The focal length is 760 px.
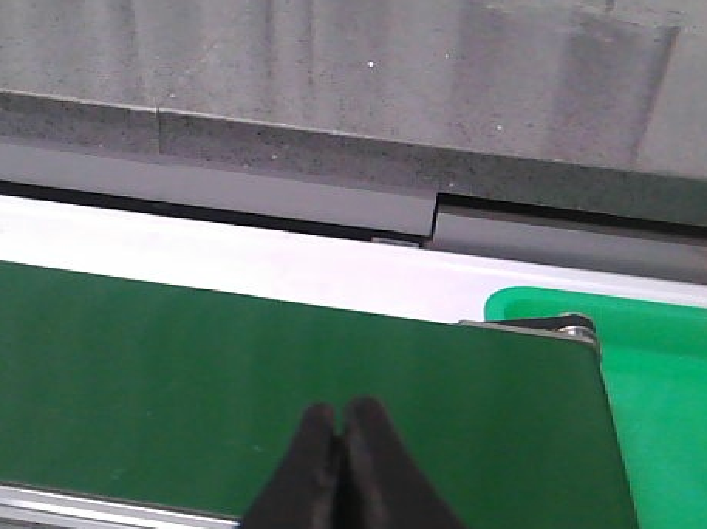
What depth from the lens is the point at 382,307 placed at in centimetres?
55.3

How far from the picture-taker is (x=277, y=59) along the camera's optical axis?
694 millimetres

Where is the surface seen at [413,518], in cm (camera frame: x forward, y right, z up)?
(8.0, 0.6, -2.6)

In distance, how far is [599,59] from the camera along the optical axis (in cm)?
78.5

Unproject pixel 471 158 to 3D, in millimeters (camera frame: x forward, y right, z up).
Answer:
(573, 88, 80)

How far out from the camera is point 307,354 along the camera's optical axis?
0.400m

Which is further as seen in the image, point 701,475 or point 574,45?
point 574,45

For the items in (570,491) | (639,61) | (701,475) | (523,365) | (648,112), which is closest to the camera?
(570,491)

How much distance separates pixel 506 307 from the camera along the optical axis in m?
0.513

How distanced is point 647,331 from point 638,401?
0.179 feet

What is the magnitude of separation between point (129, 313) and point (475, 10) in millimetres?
643

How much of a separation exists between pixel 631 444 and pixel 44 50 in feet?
1.824

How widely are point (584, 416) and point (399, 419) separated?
0.092 metres

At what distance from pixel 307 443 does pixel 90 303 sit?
0.348 meters

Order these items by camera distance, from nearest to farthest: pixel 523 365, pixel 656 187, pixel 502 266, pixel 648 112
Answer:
pixel 523 365 → pixel 656 187 → pixel 502 266 → pixel 648 112

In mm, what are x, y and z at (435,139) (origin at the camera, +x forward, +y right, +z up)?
(580, 62, 95)

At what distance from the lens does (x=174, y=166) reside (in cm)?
60.1

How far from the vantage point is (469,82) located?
0.694m

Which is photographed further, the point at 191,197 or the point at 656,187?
the point at 191,197

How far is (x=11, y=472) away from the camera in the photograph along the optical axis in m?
0.318

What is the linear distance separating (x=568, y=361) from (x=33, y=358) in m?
0.276

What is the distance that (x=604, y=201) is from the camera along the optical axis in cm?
58.3
